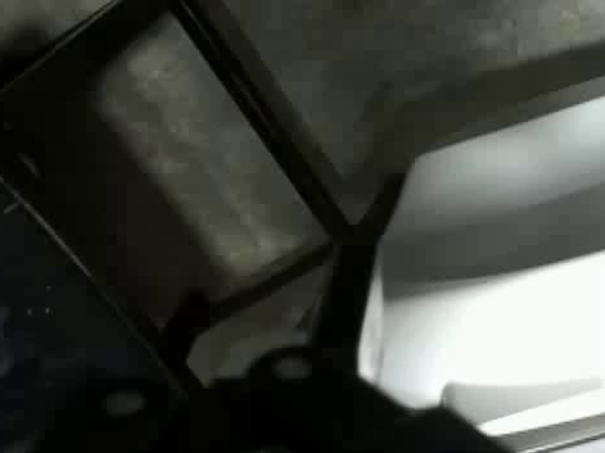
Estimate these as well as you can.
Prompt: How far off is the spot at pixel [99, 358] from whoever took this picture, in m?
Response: 0.694

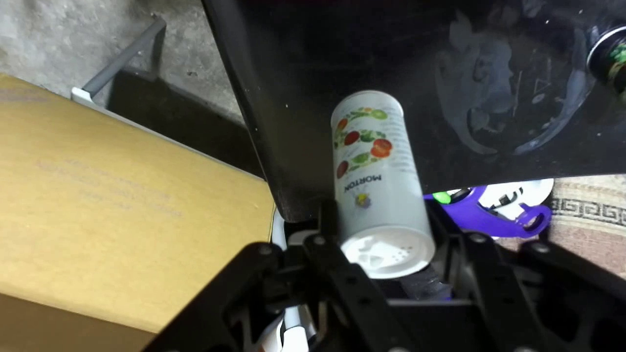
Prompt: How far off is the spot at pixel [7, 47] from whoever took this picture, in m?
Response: 0.945

